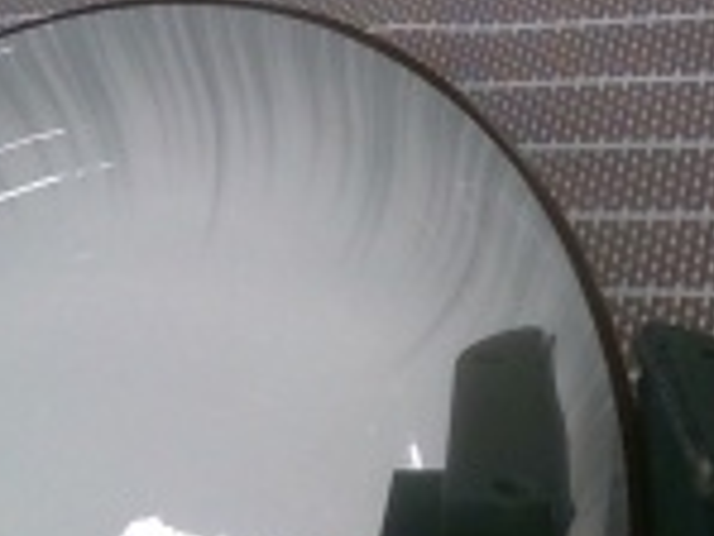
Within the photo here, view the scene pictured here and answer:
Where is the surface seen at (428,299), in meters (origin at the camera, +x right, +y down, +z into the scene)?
(0.010, 0.004, 0.143)

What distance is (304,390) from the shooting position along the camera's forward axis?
0.152 meters

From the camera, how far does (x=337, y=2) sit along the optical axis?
0.205 metres

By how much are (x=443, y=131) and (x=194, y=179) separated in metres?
0.053

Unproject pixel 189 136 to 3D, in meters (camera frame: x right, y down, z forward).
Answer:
(-0.027, -0.021, 0.177)

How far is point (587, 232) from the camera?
15.4 centimetres

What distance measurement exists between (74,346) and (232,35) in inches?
2.27

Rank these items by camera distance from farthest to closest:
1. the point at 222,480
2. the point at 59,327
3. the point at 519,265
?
1. the point at 59,327
2. the point at 222,480
3. the point at 519,265

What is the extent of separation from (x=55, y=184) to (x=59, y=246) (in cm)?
1.1

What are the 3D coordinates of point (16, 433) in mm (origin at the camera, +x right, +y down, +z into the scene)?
(-55, 27, 177)

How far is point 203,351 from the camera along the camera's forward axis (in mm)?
168

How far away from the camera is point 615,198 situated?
0.508 ft

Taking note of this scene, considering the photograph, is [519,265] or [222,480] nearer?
[519,265]

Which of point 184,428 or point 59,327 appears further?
point 59,327

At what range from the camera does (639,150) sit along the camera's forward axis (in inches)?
6.19

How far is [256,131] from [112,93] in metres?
0.027

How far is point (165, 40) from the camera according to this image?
6.85 inches

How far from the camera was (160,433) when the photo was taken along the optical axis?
0.539ft

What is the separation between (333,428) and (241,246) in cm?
4.0

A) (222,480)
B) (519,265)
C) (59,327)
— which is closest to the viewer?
(519,265)

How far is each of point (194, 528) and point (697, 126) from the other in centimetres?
9.5

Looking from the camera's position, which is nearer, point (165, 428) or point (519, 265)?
point (519, 265)

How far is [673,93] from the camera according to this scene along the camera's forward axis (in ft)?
0.526
